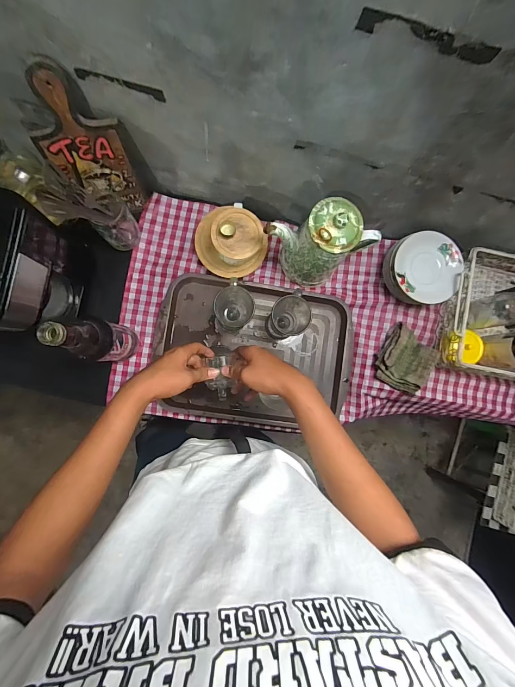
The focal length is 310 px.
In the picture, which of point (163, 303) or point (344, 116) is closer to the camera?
point (344, 116)

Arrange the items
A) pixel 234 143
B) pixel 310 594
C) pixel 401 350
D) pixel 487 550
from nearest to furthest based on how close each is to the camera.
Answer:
pixel 310 594, pixel 234 143, pixel 401 350, pixel 487 550

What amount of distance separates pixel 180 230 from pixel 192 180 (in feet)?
0.356

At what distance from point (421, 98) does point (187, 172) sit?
1.390 ft

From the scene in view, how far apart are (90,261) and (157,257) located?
0.139 metres

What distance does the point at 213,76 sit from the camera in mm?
404

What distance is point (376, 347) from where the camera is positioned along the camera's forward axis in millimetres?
715

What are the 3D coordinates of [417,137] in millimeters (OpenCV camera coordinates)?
(225, -291, 444)

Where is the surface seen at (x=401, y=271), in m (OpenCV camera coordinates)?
(0.297, -0.150, 0.652)

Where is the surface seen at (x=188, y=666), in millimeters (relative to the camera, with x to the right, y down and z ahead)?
(-38, 179, 173)

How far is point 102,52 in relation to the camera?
1.326 feet

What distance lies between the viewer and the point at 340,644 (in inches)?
7.58

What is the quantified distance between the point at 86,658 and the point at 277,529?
0.171 m

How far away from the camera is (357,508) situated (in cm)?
36.6

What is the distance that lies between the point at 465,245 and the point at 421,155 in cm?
27.9

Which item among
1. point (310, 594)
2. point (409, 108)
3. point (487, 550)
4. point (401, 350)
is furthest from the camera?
point (487, 550)

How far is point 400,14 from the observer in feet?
0.997

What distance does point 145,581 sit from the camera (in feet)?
0.750

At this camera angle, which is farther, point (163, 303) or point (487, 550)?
point (487, 550)

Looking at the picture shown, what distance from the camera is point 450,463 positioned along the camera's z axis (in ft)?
4.757

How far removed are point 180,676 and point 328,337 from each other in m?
0.627

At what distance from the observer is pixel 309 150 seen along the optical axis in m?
0.511

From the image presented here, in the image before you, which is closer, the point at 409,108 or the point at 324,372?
the point at 409,108
